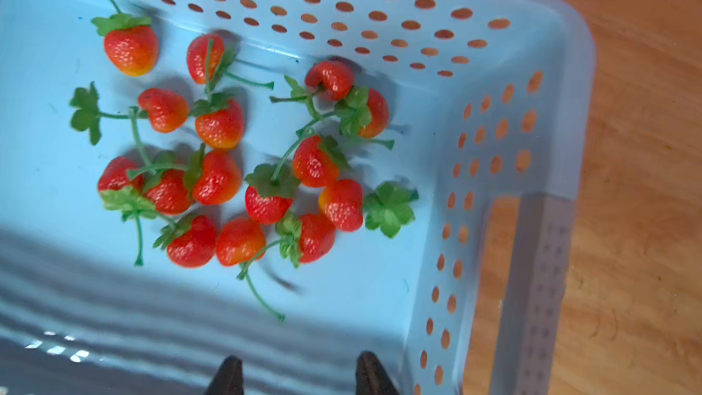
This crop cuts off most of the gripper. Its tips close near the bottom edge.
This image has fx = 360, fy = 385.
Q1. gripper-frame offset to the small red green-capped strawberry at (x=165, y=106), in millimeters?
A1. The TCP reaches the small red green-capped strawberry at (x=165, y=106) after a tool-frame translation of 74 millimeters to the left, 33 millimeters up and 120 millimeters forward.

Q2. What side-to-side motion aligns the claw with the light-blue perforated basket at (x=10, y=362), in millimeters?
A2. It's 152 millimeters to the left.

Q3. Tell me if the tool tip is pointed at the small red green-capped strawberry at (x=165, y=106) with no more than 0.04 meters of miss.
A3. No

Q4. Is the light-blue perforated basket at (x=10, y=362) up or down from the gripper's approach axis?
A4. To aim directly at the light-blue perforated basket at (x=10, y=362), the end effector must shift, in its own frame, down.

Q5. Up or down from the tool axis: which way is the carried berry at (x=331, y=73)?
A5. To aim directly at the carried berry at (x=331, y=73), the end effector must shift, in its own frame, up.

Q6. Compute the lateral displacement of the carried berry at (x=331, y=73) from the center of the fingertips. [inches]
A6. 0.5 inches to the right to line up with the carried berry at (x=331, y=73).

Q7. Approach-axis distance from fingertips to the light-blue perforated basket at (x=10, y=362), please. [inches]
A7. Around 2.3 inches to go.

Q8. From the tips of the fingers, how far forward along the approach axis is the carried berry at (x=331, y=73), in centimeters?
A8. Close to 13.1 centimeters.

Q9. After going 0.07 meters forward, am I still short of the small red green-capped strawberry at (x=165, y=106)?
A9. Yes

